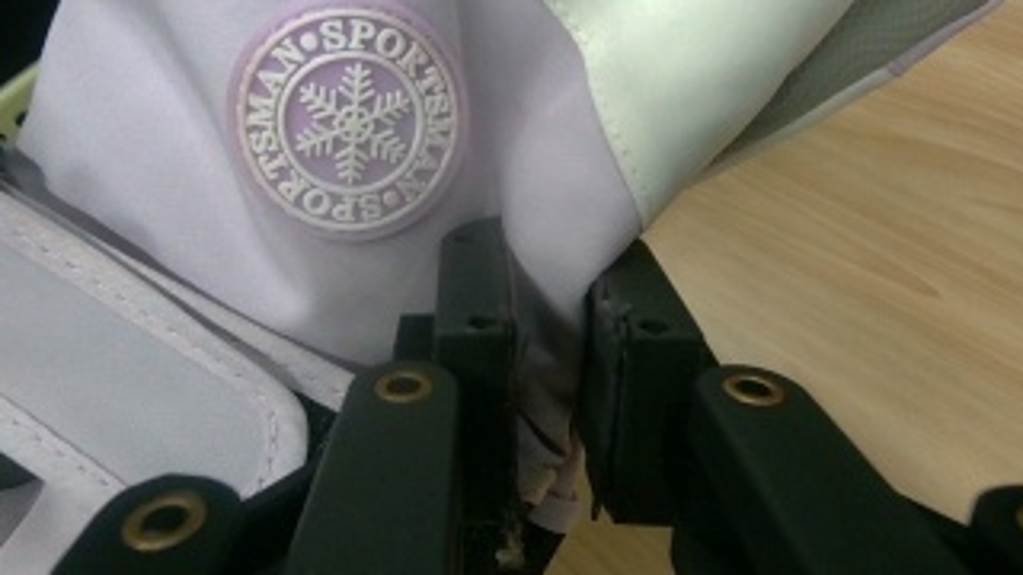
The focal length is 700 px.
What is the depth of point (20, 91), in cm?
30.9
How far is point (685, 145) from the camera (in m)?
0.09
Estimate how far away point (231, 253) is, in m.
0.09
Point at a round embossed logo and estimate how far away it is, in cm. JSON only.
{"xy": [350, 129], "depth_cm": 8.8}
